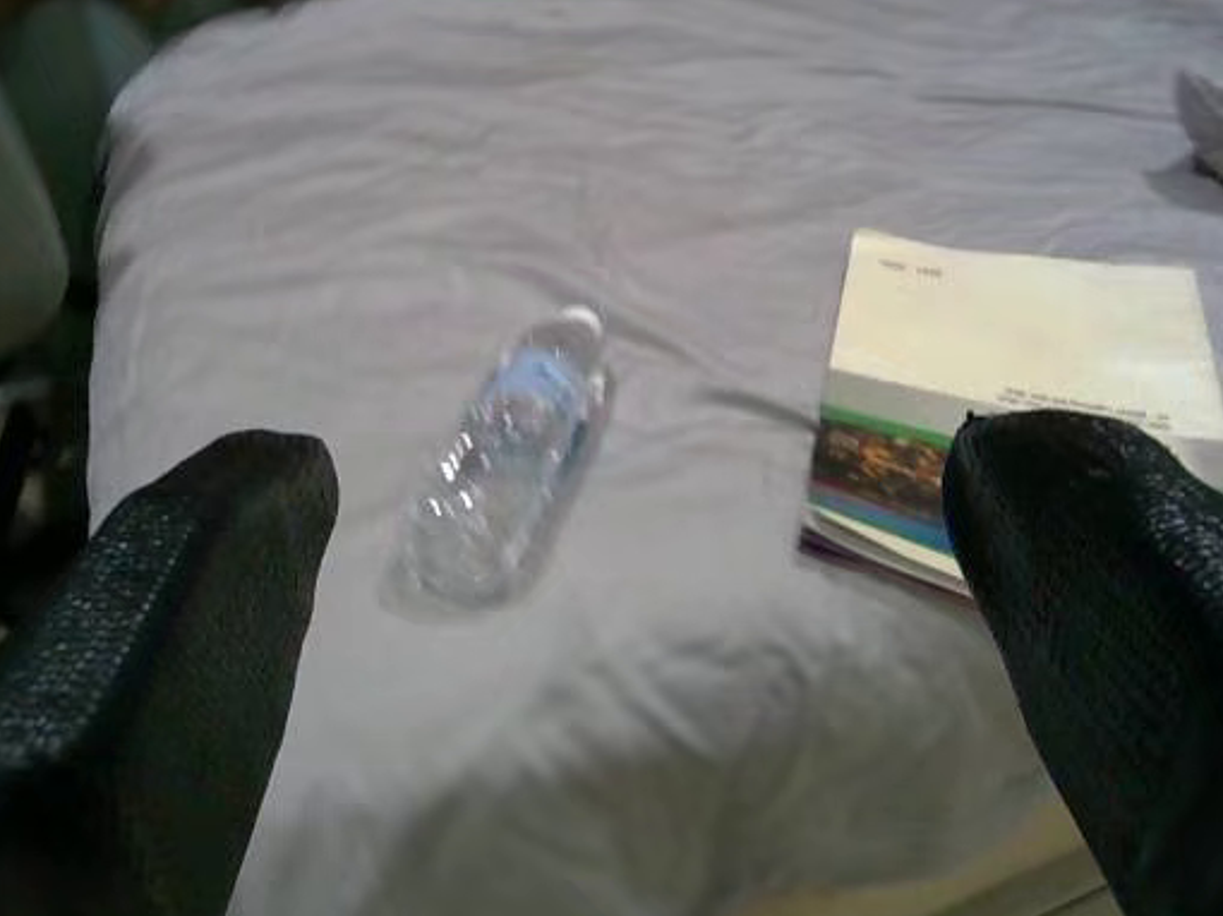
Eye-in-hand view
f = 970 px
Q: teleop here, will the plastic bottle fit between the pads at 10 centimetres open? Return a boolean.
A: true
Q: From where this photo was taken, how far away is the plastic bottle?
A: approximately 49.0 centimetres
